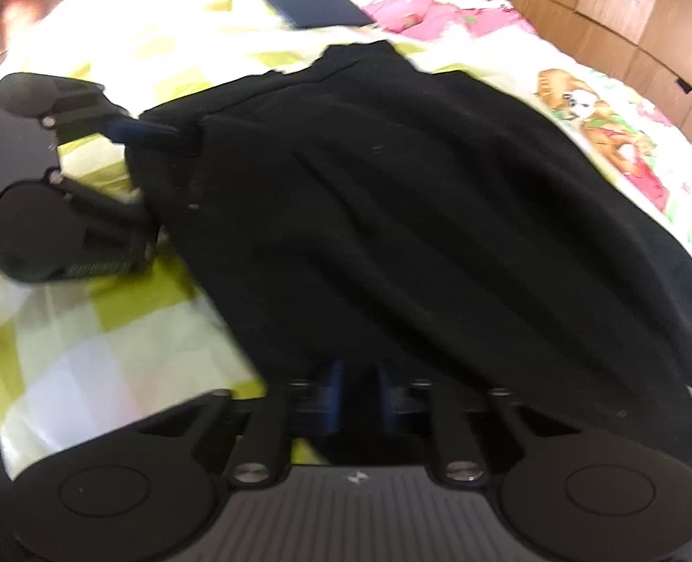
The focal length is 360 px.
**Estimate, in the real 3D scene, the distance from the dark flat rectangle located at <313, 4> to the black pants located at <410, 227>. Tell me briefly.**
About 55.5 centimetres, straight-line.

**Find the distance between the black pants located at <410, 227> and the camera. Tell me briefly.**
I'd say 19.9 centimetres.

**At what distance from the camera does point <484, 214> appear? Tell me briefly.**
Approximately 20.8 centimetres.

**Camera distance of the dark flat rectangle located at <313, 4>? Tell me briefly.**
Roughly 49.8 centimetres.

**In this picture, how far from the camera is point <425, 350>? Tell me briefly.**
Maybe 14.6 centimetres.

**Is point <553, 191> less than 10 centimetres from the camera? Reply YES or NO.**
NO

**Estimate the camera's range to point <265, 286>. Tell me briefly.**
15.5 centimetres from the camera.

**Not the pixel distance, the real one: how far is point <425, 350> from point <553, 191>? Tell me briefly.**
They're about 15.7 centimetres apart.

